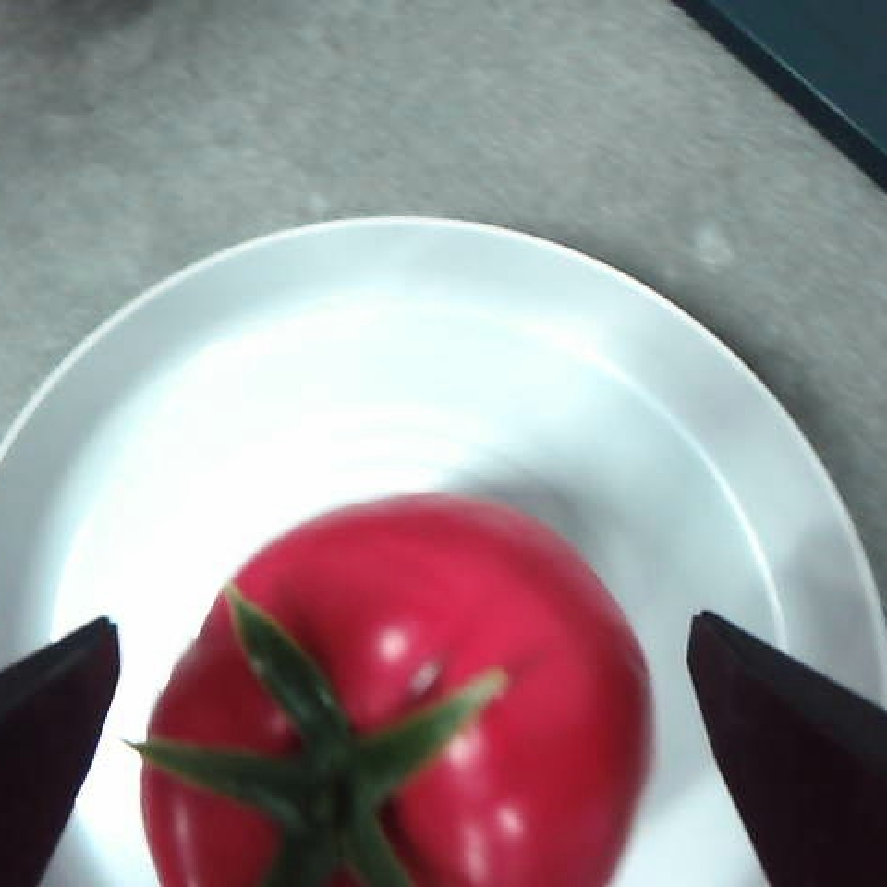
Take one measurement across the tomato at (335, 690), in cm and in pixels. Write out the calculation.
Actual size: about 7.3 cm
Opposite edges: (163, 690), (647, 690)
Apparent size = 647 - 163 = 484 px
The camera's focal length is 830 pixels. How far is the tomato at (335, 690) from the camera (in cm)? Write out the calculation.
Distance from the camera = focal length * actual size / apparent size = 830 * 7.3 / 484 = 12.5 cm
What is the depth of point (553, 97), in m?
0.191
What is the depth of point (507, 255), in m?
0.172
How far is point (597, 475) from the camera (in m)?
0.173
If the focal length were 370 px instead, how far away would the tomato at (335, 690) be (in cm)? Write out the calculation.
Distance from the camera = focal length * actual size / apparent size = 370 * 7.3 / 484 = 5.6 cm
